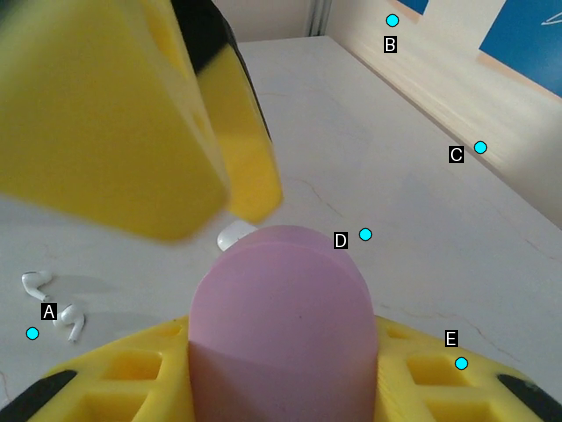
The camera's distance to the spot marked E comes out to 66 mm.
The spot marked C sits 554 mm from the camera.
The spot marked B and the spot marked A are 714 mm apart.
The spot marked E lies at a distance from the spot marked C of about 585 mm.
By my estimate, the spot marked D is 412 mm from the camera.
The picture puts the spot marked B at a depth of 637 mm.
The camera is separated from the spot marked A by 291 mm.
